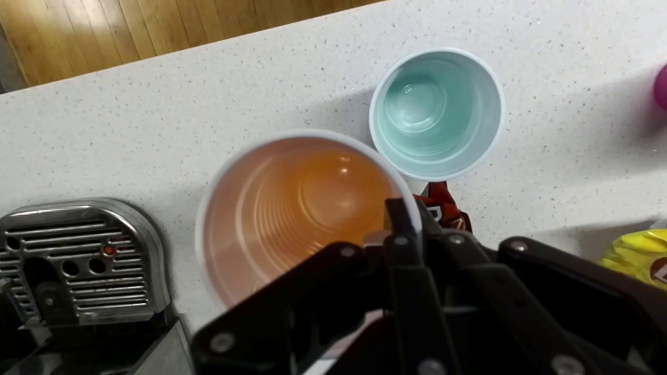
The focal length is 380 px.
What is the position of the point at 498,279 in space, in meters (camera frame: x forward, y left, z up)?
(0.098, -0.042, -0.024)

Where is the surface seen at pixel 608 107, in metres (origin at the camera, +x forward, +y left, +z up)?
(0.376, -0.267, 0.079)

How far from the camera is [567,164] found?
394mm

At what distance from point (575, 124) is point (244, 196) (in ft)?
1.138

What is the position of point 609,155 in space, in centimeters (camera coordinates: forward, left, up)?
(38.9, -27.8, 3.2)

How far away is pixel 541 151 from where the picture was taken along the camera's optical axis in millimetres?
392

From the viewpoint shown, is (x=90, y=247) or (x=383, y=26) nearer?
(x=383, y=26)

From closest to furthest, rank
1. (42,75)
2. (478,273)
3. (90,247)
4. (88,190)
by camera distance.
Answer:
(478,273)
(90,247)
(88,190)
(42,75)

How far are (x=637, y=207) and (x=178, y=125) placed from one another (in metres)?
0.491

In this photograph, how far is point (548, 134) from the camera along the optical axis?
0.386 m

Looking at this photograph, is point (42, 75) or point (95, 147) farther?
point (42, 75)

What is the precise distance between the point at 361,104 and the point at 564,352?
338 millimetres

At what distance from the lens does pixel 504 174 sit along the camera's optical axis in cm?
40.1

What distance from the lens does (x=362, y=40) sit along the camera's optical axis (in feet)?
1.217

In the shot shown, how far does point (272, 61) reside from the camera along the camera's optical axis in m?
0.381

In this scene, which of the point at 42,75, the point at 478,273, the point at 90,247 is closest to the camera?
the point at 478,273

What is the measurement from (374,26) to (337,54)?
43 mm

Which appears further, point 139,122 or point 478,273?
point 139,122

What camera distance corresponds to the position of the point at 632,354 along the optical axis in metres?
0.090

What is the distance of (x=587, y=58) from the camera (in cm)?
36.4

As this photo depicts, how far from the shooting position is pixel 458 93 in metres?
0.328

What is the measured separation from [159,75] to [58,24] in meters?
1.178

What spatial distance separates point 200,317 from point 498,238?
366 mm
